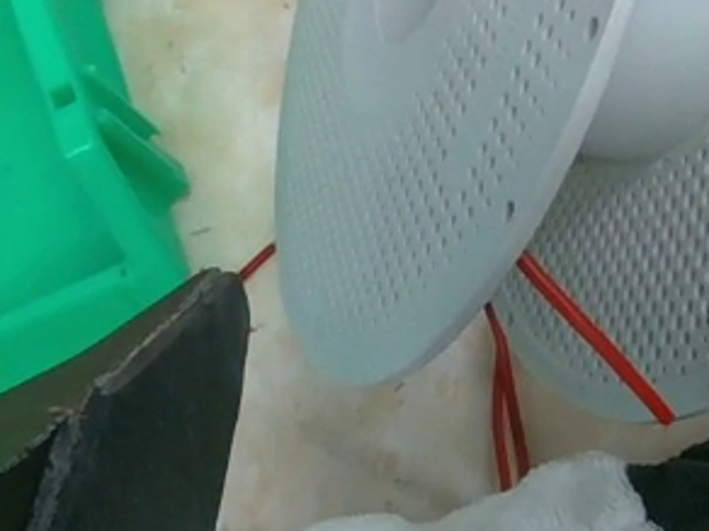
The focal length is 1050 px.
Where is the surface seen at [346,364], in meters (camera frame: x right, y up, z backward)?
(-0.001, -0.020, -0.217)

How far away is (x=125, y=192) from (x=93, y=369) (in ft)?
0.59

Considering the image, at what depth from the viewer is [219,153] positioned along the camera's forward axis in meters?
0.36

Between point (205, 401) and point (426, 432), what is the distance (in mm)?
190

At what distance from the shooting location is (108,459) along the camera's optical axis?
0.10 meters

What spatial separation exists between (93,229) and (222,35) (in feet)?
0.26

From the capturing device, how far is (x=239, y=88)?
360 millimetres

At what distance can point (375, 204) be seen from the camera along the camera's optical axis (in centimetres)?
21.6

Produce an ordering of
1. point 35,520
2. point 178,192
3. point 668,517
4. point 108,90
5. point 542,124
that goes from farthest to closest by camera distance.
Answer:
point 178,192 > point 108,90 > point 668,517 > point 542,124 > point 35,520

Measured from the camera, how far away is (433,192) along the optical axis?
18.6 centimetres

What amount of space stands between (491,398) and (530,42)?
17.1 centimetres

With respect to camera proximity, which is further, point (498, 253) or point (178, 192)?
point (178, 192)

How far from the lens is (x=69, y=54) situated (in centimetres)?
28.8

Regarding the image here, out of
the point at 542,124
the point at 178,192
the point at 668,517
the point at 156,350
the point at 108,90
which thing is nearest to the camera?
the point at 156,350

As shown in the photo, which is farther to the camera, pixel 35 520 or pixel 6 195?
pixel 6 195

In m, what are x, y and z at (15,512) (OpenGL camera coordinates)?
(-0.025, -0.018, -0.082)

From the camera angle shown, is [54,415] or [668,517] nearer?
[54,415]

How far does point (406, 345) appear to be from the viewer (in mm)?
188

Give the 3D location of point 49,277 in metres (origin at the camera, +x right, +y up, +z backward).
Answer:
(-0.098, -0.003, -0.358)

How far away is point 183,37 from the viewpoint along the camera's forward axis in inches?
14.60

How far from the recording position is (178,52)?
0.37m

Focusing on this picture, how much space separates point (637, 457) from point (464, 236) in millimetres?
152

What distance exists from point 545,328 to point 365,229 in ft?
0.22
